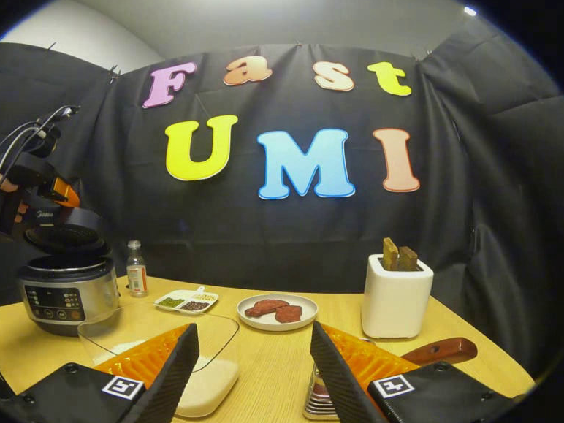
Which is nearest the camera out of point (x=242, y=263) and the white toaster at (x=396, y=296)? The white toaster at (x=396, y=296).
I need to know: is the dark rice cooker at (x=69, y=291) nearer the camera than point (x=129, y=223) is? Yes.
What's the z-distance of point (x=129, y=215) from the camera? 821 millimeters.
Guess how far point (x=282, y=397) is from the lens. 228 millimeters.
So how far away from us is point (x=312, y=100) in this picture? 880 millimeters.
Does point (x=324, y=193) lie beyond 500 millimeters of the camera? Yes.
From this vantage point, how far off is point (x=355, y=111)? 871 millimeters.
